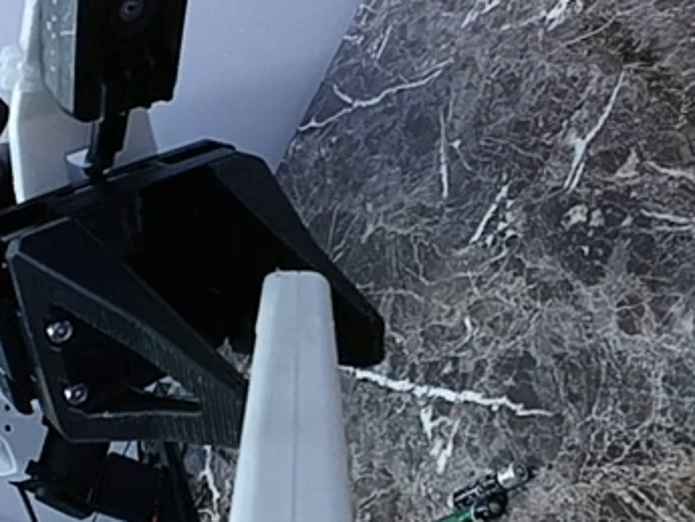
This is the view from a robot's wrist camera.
Seen from the camera, the spot at pixel x=319, y=27 lies at a depth of 80.1cm.
The range from the camera to the spot at pixel x=365, y=250 is 50.4cm.
The depth of the spot at pixel x=559, y=85 is 37.9cm.
A string stretched from the spot at pixel x=559, y=85 to the spot at pixel x=254, y=484 would measure 34.4cm.
From the viewpoint of this photo, the spot at pixel x=540, y=277 is 33.1cm away.
